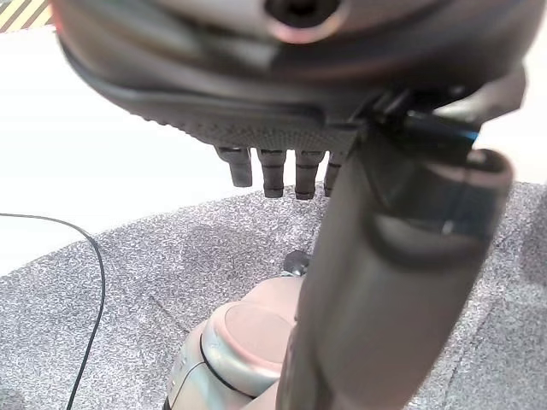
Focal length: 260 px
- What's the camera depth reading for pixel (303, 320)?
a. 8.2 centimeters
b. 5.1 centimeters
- a. 8.2 centimeters
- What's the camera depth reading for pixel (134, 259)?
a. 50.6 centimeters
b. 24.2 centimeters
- a. 50.6 centimeters
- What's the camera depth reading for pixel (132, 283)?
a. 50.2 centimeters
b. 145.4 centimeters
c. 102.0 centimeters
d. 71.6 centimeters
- a. 50.2 centimeters
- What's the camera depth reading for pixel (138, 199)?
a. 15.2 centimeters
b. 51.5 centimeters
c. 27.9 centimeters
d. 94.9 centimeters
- b. 51.5 centimeters
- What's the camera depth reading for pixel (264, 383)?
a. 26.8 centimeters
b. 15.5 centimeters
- b. 15.5 centimeters
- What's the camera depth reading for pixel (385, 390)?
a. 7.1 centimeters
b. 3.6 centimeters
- a. 7.1 centimeters
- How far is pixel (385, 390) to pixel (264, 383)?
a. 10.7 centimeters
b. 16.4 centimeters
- a. 10.7 centimeters
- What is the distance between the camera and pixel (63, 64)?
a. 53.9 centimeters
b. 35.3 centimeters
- a. 53.9 centimeters
